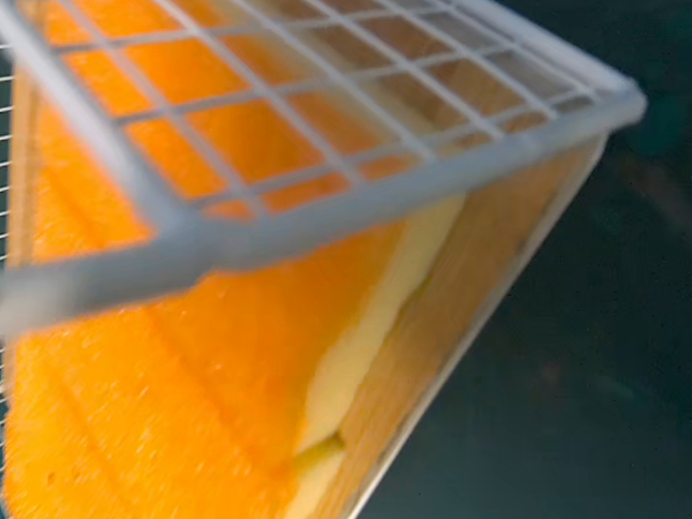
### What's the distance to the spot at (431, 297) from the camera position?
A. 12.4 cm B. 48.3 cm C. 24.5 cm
A

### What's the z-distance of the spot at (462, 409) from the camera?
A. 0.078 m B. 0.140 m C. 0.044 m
B

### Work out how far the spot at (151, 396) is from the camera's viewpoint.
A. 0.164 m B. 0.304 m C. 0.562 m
A

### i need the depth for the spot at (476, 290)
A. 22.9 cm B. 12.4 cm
B

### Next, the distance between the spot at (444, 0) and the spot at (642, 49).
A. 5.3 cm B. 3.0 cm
B

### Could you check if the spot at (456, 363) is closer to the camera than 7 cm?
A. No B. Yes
A

